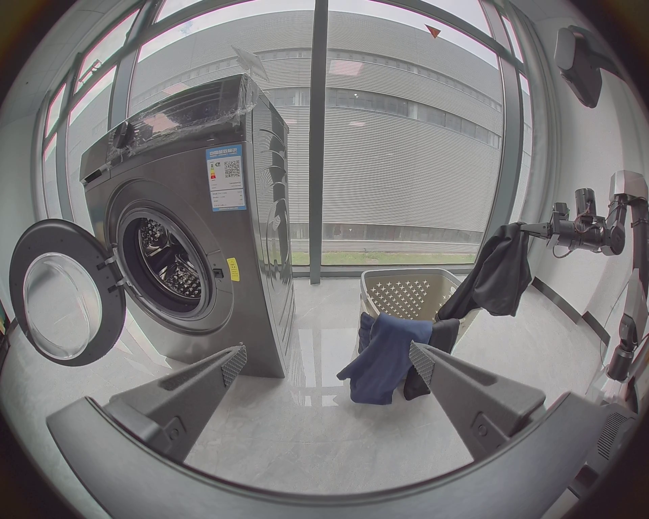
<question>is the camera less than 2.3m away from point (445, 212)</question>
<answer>yes</answer>
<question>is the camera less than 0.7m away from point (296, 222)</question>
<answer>no</answer>
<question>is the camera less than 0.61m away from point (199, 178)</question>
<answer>yes</answer>
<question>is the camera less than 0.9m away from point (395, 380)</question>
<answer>yes</answer>
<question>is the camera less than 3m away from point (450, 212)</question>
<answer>yes</answer>
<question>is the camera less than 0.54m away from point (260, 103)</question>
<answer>yes</answer>
